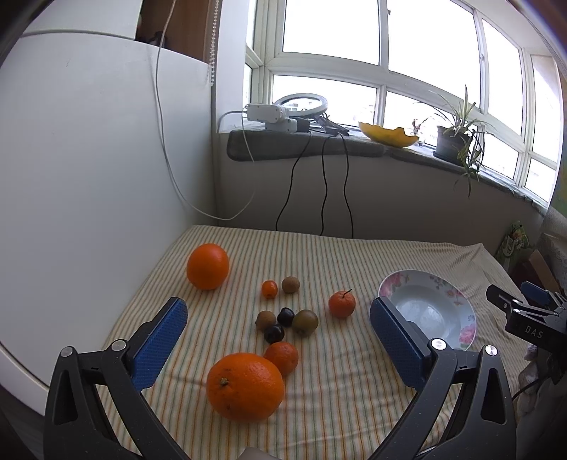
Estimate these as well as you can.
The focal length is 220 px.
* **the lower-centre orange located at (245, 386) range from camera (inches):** 5.8
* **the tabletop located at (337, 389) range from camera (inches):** 7.3
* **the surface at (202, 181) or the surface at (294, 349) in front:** surface at (294, 349)
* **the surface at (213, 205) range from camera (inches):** 24.3
